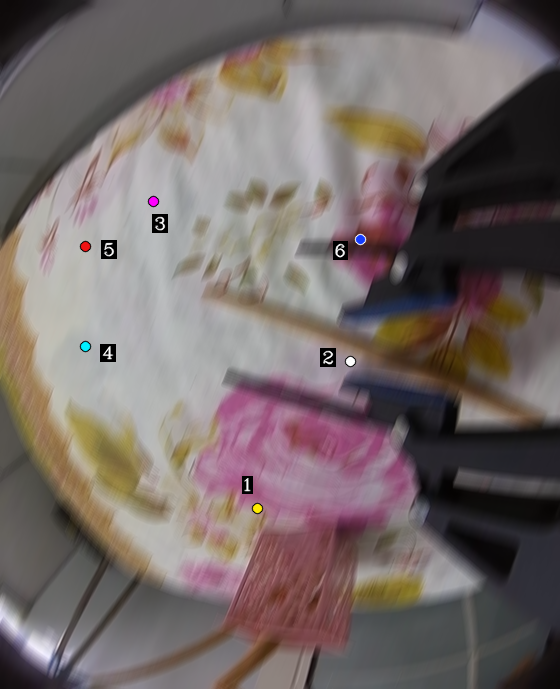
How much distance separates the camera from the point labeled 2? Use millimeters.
131
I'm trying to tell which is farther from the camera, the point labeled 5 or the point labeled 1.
point labeled 1
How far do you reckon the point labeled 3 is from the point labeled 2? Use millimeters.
145
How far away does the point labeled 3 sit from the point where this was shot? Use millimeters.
125
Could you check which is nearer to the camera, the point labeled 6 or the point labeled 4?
point labeled 6
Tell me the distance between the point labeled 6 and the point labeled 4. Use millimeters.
208
